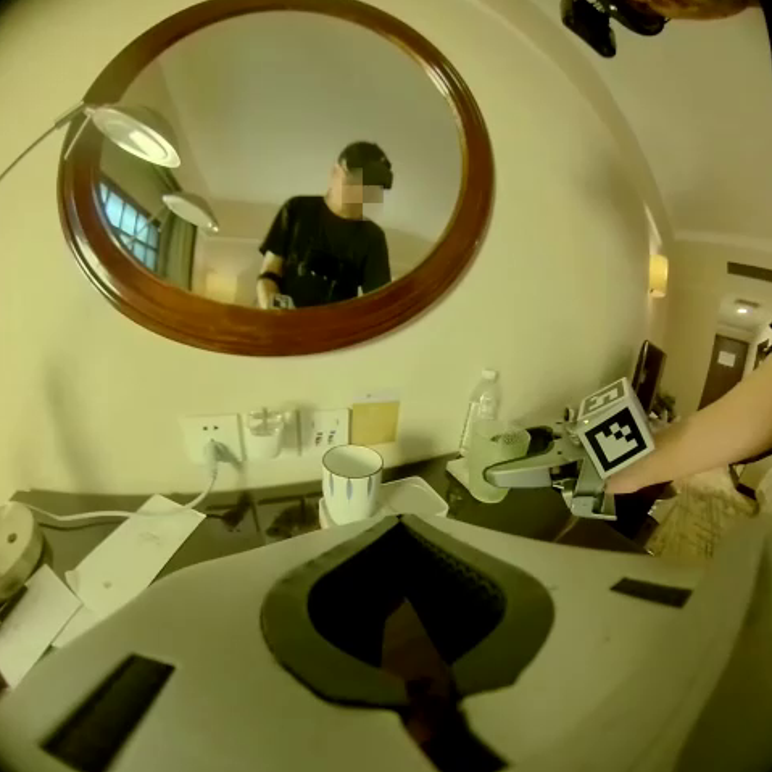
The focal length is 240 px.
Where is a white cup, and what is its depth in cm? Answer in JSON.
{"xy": [352, 469], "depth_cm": 32.5}
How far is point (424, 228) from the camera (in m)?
0.400
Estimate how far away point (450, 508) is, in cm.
41.1
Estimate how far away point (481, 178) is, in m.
0.407
